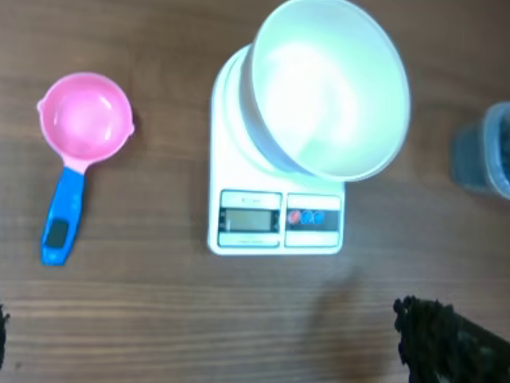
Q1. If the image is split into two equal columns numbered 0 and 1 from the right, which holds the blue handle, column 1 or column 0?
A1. column 1

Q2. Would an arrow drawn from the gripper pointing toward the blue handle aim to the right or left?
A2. left

